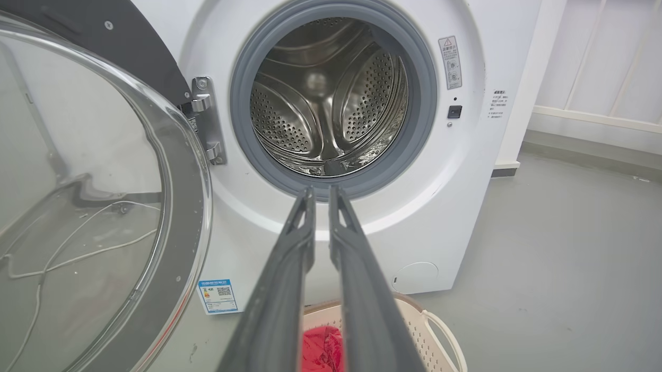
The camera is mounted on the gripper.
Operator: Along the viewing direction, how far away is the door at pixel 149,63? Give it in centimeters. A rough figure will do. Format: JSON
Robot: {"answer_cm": 27}
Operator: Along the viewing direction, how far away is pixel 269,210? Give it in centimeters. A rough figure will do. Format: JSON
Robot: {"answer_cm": 50}
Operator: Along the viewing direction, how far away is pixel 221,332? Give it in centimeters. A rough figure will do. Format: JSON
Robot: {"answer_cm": 60}
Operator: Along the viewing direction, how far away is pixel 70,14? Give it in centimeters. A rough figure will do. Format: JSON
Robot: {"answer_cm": 19}
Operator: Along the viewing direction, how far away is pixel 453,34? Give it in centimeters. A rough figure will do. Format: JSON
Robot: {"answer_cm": 39}
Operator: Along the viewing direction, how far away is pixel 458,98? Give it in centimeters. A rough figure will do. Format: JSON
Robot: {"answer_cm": 44}
